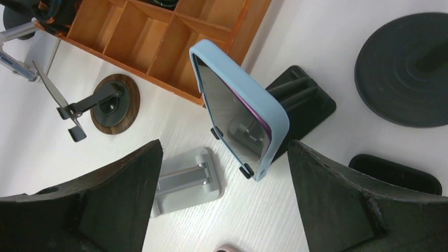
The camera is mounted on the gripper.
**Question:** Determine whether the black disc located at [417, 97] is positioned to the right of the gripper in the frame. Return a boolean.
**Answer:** true

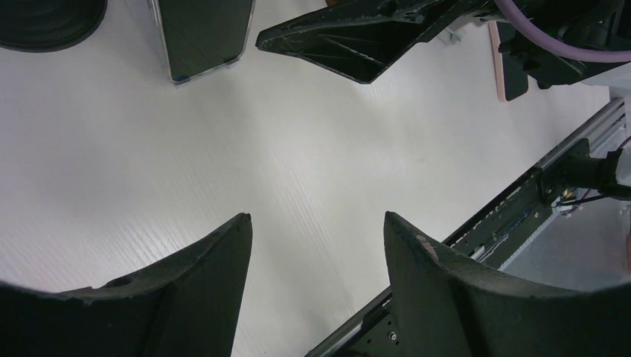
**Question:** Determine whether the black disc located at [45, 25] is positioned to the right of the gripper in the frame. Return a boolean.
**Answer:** false

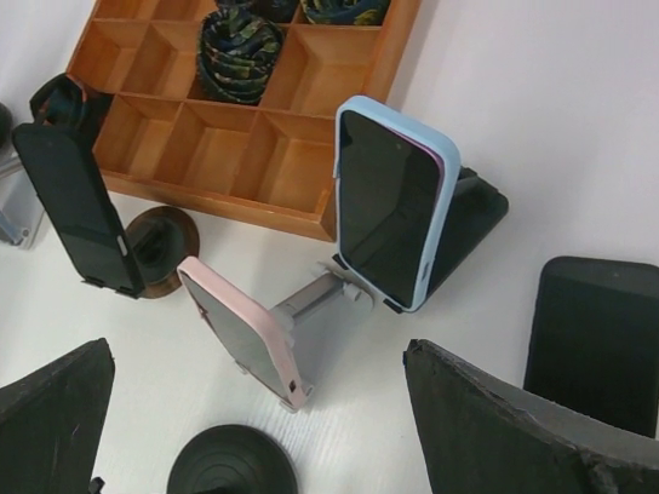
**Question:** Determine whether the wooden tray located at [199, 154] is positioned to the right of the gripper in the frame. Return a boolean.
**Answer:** false

